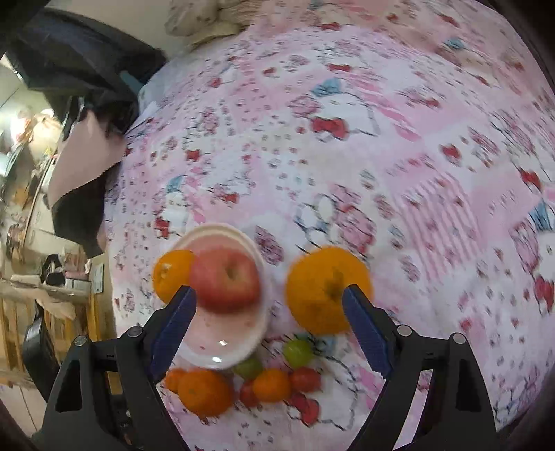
pixel column 160, row 119 depth (from camera): 527 mm
pixel column 185, row 170/pixel column 123, row 205 farther from lens: Pixel column 123, row 205
sensor-to-pixel column 404, row 150 distance: 205 mm
